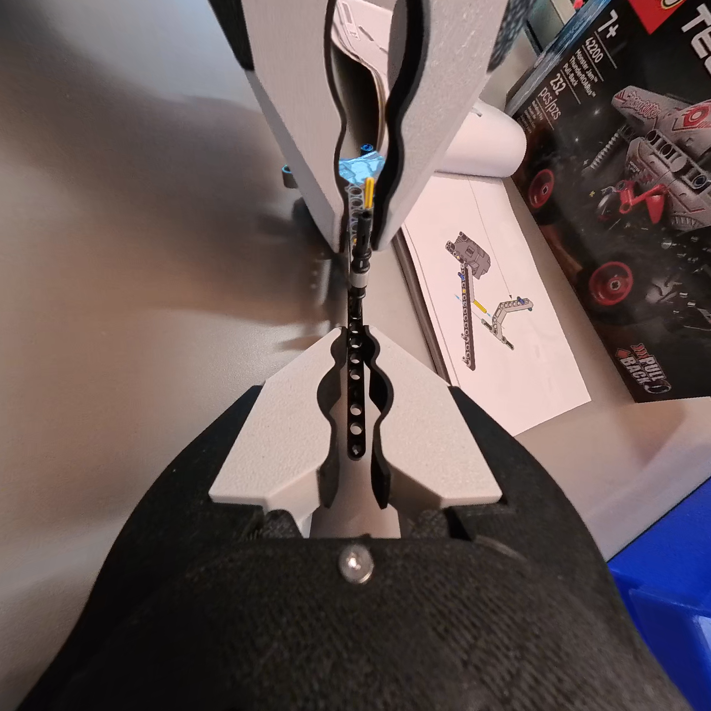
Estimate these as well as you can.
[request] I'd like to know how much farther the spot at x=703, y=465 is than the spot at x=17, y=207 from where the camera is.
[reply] roughly 0.136 m
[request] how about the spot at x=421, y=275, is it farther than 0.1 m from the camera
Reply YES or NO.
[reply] YES
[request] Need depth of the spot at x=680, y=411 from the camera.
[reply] roughly 0.271 m
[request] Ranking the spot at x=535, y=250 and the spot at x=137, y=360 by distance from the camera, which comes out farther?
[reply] the spot at x=535, y=250
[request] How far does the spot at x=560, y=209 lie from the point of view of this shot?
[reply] roughly 0.247 m
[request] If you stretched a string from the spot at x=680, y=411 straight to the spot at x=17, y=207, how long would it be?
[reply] roughly 0.474 m
